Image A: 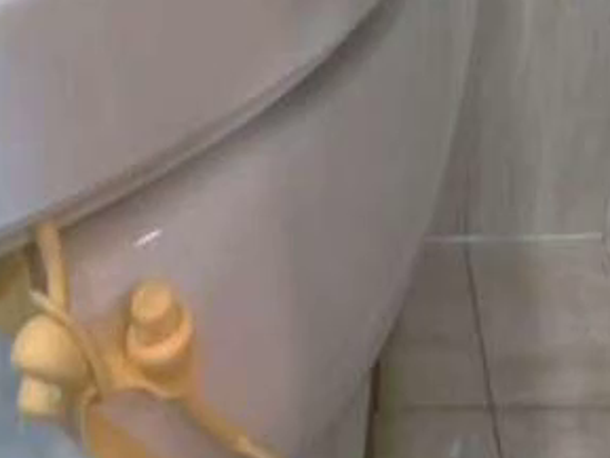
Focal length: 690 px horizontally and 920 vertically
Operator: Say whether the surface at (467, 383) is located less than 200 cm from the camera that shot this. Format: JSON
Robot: {"value": true}
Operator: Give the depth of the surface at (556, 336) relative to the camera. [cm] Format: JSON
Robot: {"value_cm": 71.4}
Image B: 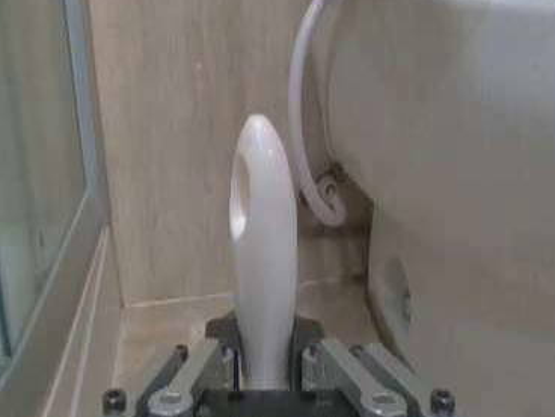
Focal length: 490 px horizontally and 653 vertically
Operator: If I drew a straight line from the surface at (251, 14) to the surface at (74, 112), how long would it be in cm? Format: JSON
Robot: {"value_cm": 27.3}
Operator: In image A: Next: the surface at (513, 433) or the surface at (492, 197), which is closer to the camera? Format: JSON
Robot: {"value": "surface at (513, 433)"}
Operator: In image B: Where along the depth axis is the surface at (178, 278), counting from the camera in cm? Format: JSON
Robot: {"value_cm": 75.9}
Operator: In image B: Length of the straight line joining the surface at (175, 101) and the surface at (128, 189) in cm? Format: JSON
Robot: {"value_cm": 12.2}
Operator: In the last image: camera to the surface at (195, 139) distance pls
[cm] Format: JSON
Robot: {"value_cm": 71.8}
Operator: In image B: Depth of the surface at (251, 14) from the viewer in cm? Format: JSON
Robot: {"value_cm": 69.1}
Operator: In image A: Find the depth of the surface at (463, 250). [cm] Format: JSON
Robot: {"value_cm": 81.9}
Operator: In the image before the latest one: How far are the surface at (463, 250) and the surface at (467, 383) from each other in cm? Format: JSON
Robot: {"value_cm": 17.3}
